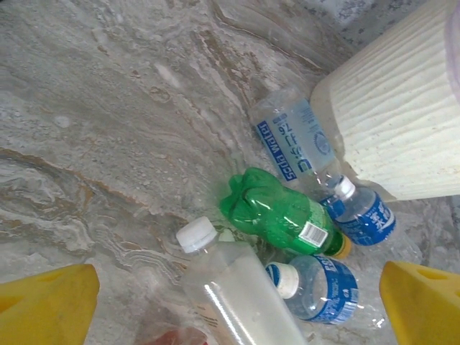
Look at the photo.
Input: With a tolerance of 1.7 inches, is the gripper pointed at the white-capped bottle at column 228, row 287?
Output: No.
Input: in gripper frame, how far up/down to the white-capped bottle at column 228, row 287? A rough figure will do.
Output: 4 inches down.
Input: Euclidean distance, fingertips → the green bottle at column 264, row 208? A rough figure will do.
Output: 6 inches.
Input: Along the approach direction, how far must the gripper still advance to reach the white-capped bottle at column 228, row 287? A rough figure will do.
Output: 3 inches.
